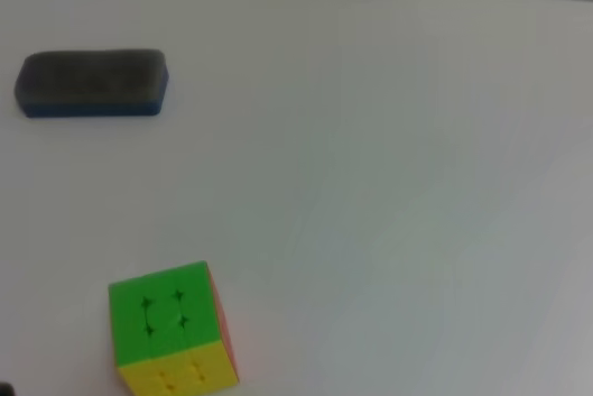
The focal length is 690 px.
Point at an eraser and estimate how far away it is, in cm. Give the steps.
Pixel: (111, 82)
Edges: (16, 85), (166, 82)
Apparent span = √((166 - 16)² + (85 - 82)²) = 150 px
True span ≈ 11.6 cm
Distance = focal length × true span / apparent span = 690 × 11.6 / 150 = 53.4 cm
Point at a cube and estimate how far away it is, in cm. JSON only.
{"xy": [170, 337], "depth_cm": 35.1}
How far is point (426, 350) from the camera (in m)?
0.409
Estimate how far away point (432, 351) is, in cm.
40.8
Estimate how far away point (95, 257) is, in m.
0.454
